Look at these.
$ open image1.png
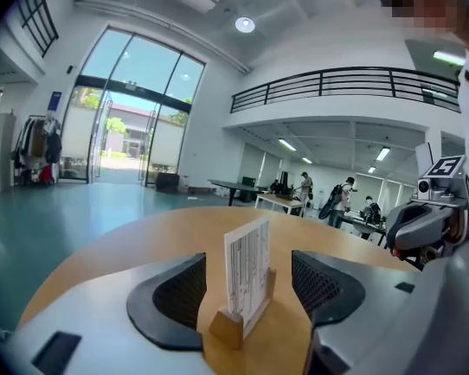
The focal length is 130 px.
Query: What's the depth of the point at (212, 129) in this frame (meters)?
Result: 3.95 m
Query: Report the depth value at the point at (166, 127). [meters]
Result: 3.35 m
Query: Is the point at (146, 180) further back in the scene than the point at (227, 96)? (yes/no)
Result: no
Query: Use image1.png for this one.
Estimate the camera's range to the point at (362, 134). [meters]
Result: 2.07 m
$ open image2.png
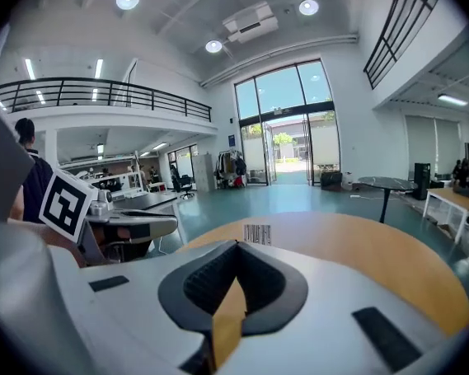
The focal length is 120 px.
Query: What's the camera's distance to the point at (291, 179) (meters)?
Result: 4.07 m
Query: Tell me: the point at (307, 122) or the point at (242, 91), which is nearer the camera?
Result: the point at (307, 122)
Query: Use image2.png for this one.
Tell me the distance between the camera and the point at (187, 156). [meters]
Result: 5.93 m
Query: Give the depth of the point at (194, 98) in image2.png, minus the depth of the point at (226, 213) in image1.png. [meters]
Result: 3.38 m
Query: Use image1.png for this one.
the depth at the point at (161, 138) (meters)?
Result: 3.36 m
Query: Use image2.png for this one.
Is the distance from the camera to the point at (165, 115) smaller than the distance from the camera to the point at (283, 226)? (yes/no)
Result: no
